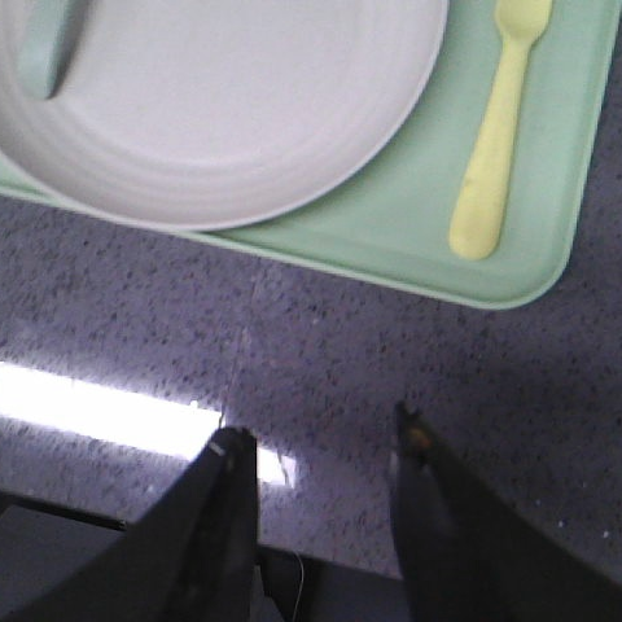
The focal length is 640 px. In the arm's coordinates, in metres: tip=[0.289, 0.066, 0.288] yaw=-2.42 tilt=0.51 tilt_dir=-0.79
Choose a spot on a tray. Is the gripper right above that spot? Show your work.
Tray: pixel (379, 227)
Going straight down, the gripper lands at: (336, 423)
Gap right in the picture ≈ 0.023 m
Gap up in the picture ≈ 0.090 m
Picture right, in the arm's axes = (cos(yaw), sin(yaw)) = (cos(-2.42), sin(-2.42)) = (-0.751, -0.661)
Picture up, in the arm's axes = (-sin(yaw), cos(yaw)) = (0.661, -0.751)
Move = gap right × picture right + gap up × picture up = 0.023 × (-0.751, -0.661) + 0.090 × (0.661, -0.751) = (0.042, -0.083) m
Goal = tip + move = (0.289, 0.066) + (0.042, -0.083) = (0.331, -0.017) m
Length of the move = √(0.042² + (-0.083)²) = 0.093 m
Lined up (within 0.02 m)? 0.093 ≥ 0.02, so no
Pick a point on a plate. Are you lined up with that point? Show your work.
Plate: pixel (200, 113)
Going straight down, the gripper lands at: (336, 423)
Gap right in the picture ≈ -0.060 m
Gap up in the picture ≈ 0.146 m
Picture right, in the arm's axes = (cos(yaw), sin(yaw)) = (cos(-2.42), sin(-2.42)) = (-0.751, -0.661)
Picture up, in the arm's axes = (-sin(yaw), cos(yaw)) = (0.661, -0.751)
Move = gap right × picture right + gap up × picture up = -0.060 × (-0.751, -0.661) + 0.146 × (0.661, -0.751) = (0.142, -0.070) m
Goal = tip + move = (0.289, 0.066) + (0.142, -0.070) = (0.431, -0.004) m
Length of the move = √(0.142² + (-0.070)²) = 0.158 m
Lined up (within 0.02 m)? 0.158 ≥ 0.02, so no
